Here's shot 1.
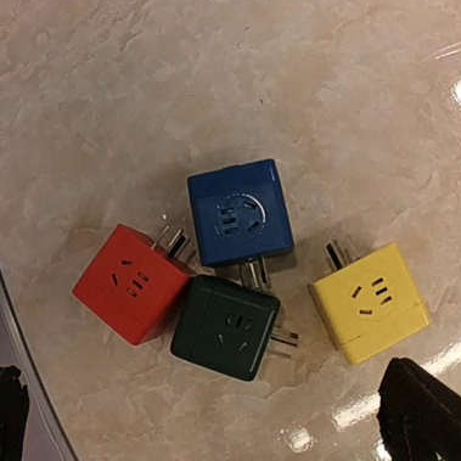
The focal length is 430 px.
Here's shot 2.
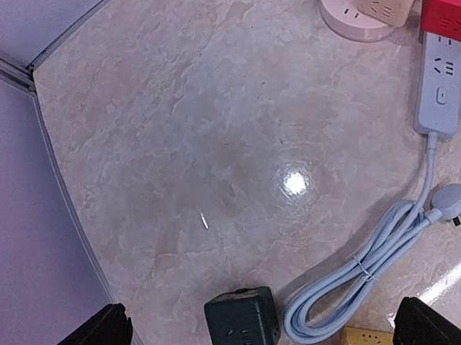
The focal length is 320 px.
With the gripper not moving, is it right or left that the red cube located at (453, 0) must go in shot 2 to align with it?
left
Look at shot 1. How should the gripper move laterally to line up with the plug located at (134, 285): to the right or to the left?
left
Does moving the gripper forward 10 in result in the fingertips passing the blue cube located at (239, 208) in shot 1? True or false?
true
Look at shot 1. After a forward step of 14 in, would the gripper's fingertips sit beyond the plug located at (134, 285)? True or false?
true
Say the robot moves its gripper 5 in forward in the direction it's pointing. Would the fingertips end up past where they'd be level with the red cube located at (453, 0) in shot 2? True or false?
false
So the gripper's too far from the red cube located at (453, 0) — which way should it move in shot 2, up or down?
up
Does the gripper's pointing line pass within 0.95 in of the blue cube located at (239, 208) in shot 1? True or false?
false
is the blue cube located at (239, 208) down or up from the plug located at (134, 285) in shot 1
up
